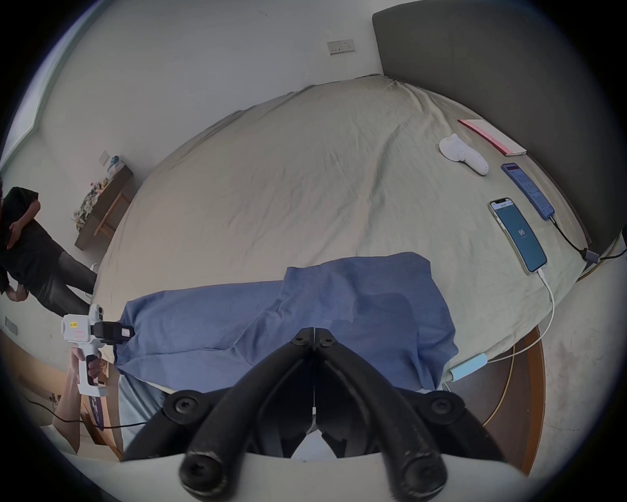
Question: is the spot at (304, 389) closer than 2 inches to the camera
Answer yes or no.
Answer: no

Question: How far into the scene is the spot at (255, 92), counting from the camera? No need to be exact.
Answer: approx. 36 inches

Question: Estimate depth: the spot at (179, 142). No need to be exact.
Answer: approx. 43 inches

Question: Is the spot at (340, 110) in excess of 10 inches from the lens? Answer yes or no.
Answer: yes

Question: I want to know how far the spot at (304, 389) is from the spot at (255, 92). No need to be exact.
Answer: approx. 59 inches

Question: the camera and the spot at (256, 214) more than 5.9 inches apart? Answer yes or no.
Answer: yes

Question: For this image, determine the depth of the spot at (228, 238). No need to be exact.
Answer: approx. 14 inches

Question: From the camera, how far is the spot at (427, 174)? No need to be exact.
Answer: approx. 12 inches

